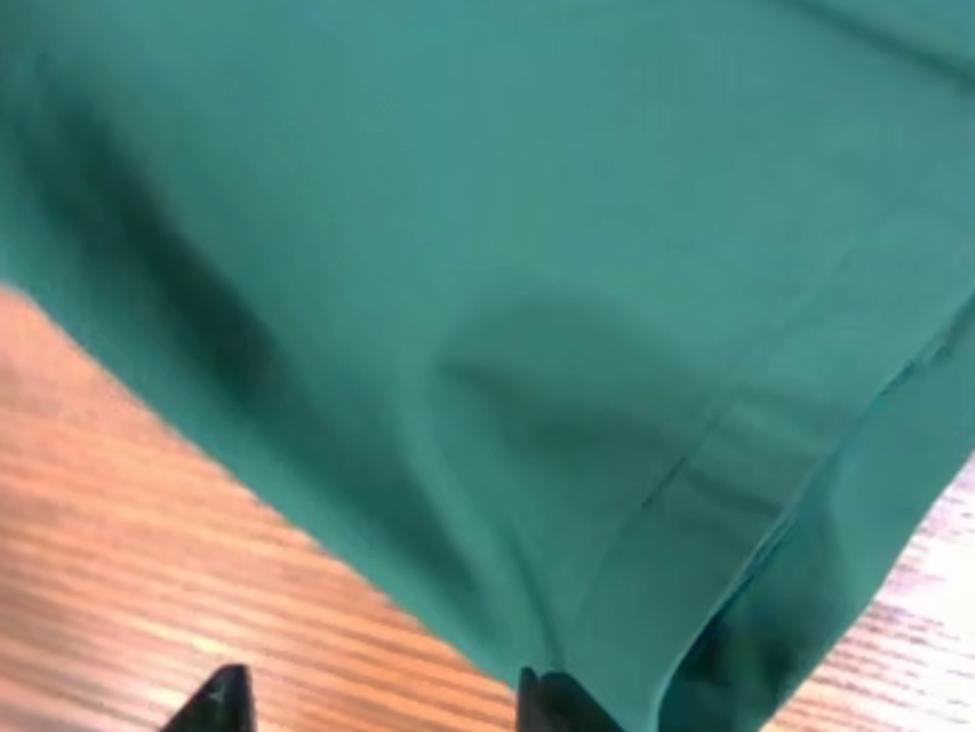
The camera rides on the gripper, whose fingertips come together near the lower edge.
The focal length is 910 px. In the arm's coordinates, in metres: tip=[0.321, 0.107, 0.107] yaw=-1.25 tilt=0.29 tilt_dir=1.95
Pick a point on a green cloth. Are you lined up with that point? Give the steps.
Green cloth: pixel (581, 197)
Going straight down, the gripper lands at: (565, 314)
Offset right in the picture ≈ 0.001 m
Offset up in the picture ≈ 0.025 m
Picture right, in the arm's axes = (cos(yaw), sin(yaw)) = (cos(-1.25), sin(-1.25)) = (0.315, -0.949)
Picture up, in the arm's axes = (-sin(yaw), cos(yaw)) = (0.949, 0.315)
Move = offset right × picture right + offset up × picture up = 0.001 × (0.315, -0.949) + 0.025 × (0.949, 0.315) = (0.024, 0.007) m
New position = tip + move = (0.321, 0.107) + (0.024, 0.007) = (0.345, 0.114) m
Length of the move = √(0.024² + 0.007²) = 0.025 m
Lined up (within 0.02 m)? 0.025 ≥ 0.02, so no
